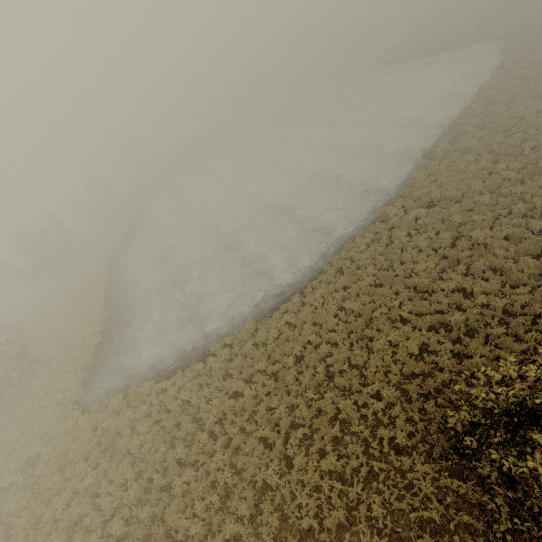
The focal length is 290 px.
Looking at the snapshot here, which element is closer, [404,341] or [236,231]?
[404,341]

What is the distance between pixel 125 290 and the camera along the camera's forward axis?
977 inches

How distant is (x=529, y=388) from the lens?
573 cm

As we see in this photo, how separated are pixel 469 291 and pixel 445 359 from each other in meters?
3.74

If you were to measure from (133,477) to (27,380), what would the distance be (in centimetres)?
1342

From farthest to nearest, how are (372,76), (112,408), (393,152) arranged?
(372,76), (393,152), (112,408)

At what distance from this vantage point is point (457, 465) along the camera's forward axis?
8513mm

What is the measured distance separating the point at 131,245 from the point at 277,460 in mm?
28459

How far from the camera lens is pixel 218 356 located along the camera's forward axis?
14.8m

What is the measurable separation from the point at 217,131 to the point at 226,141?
11403 millimetres

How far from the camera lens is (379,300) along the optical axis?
1352cm

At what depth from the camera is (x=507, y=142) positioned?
17.8m

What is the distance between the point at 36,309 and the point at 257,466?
2890cm

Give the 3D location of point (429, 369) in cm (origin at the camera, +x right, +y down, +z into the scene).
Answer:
(585, 362, 1065)

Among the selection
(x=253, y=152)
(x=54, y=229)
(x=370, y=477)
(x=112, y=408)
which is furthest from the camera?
(x=253, y=152)

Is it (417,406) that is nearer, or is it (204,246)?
(417,406)

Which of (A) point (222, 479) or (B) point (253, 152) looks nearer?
(A) point (222, 479)

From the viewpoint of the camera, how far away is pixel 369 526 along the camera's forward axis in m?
8.34
